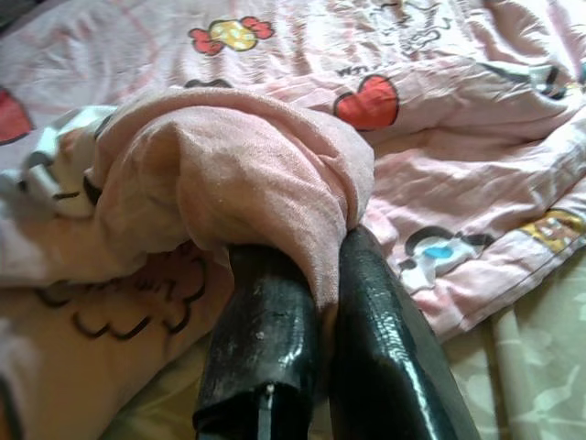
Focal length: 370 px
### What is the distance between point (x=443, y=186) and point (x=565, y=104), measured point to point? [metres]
Around 0.199 m.

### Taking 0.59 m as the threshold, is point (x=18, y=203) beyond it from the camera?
Nope.

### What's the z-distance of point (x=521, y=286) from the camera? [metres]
Around 0.306 m.

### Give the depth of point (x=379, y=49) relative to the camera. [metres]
Around 0.503 m.

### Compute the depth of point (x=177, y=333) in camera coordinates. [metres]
Around 0.269 m.

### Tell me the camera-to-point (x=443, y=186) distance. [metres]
Around 0.353 m.

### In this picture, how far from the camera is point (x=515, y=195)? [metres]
Around 0.344 m.

